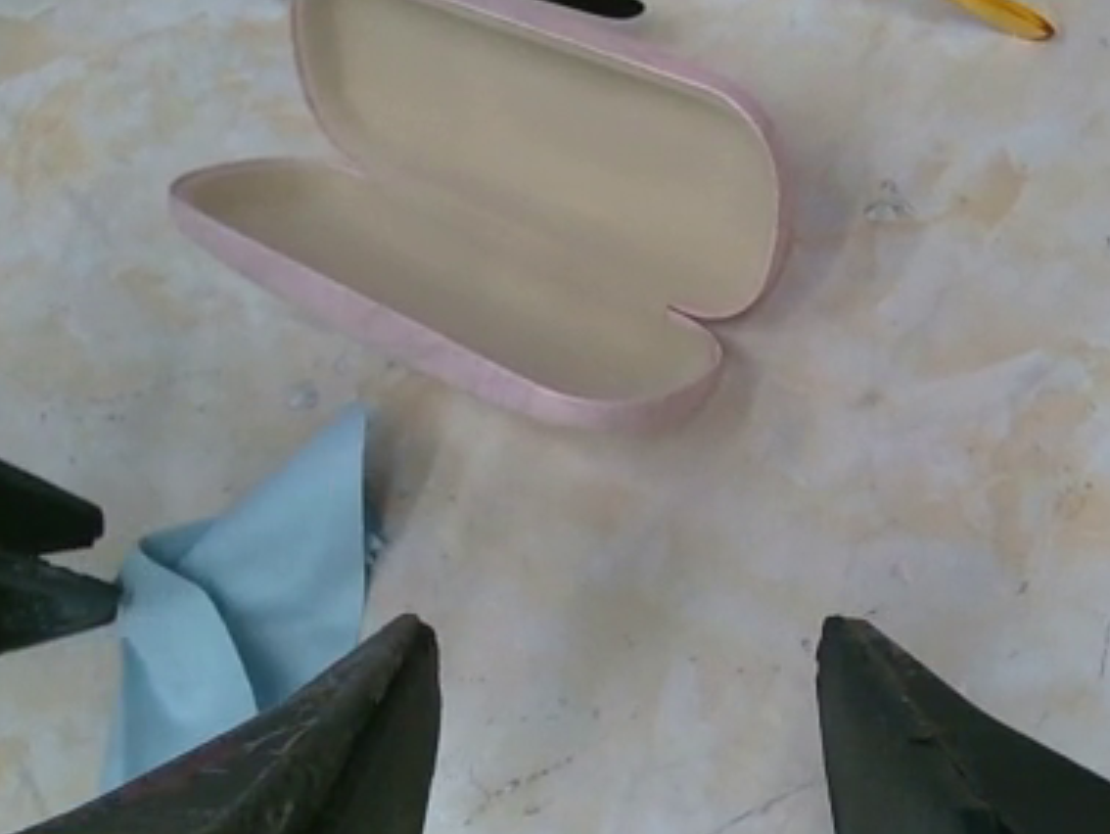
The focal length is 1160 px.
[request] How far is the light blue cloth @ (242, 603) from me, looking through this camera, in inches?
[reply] 12.4
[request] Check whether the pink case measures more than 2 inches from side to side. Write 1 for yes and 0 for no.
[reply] 1
